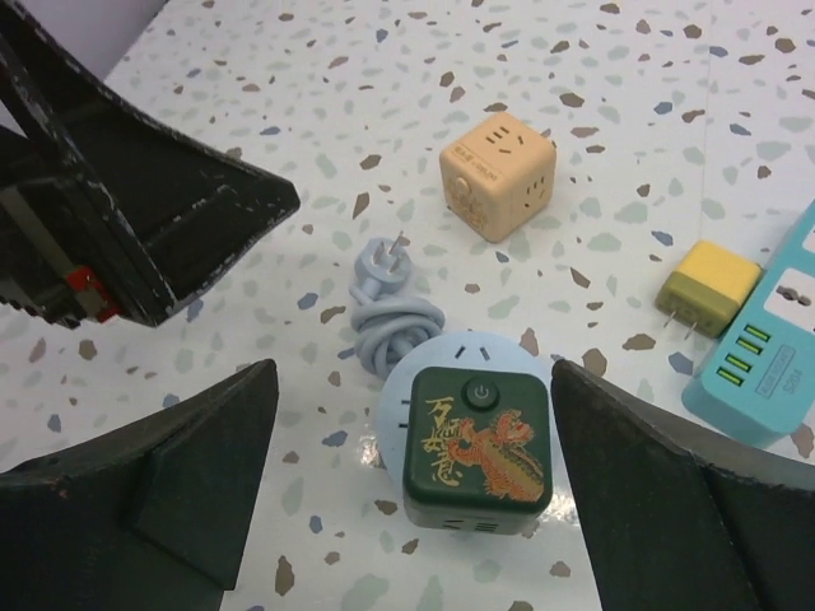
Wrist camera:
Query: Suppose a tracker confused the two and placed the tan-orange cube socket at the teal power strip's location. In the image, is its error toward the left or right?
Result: right
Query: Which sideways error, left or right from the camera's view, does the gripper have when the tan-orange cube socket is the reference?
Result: left
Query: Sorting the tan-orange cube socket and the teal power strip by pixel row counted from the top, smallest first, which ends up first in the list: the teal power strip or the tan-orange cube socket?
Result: the tan-orange cube socket
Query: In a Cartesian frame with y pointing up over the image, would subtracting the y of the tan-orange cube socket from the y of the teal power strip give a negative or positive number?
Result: negative
